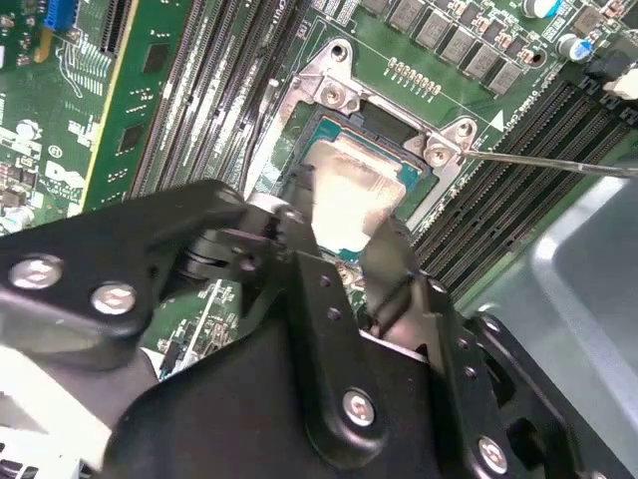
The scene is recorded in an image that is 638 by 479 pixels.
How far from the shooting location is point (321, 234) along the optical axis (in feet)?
0.56

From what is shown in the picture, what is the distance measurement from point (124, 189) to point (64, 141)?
0.03m

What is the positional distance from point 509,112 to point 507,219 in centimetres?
4.7

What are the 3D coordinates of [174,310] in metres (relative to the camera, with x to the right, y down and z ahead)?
(-0.076, 0.039, 0.211)

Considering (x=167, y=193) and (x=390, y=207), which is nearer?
(x=167, y=193)

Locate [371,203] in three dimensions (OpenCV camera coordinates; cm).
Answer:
(2.2, -1.4, 16.2)

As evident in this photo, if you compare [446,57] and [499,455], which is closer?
[499,455]

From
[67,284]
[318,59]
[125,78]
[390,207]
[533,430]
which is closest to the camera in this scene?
[67,284]

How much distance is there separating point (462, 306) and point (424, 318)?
0.10 meters

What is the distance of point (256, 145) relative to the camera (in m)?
0.15

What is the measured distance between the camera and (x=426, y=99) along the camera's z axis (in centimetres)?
14.5

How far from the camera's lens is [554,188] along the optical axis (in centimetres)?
16.4

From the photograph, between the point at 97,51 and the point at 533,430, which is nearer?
the point at 533,430

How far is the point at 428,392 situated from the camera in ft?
0.27

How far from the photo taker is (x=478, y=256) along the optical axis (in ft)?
0.60

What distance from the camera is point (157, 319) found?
215 millimetres

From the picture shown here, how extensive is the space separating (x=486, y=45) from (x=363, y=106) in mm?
46

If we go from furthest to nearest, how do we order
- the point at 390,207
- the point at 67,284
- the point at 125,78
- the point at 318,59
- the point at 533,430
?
1. the point at 390,207
2. the point at 318,59
3. the point at 125,78
4. the point at 533,430
5. the point at 67,284

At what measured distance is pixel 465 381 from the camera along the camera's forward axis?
81 mm

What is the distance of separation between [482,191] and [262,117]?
0.10 meters

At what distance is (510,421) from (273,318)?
6.3 centimetres

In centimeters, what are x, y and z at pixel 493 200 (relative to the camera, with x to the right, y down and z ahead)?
(7.4, -1.6, 16.5)

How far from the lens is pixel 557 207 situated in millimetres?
169
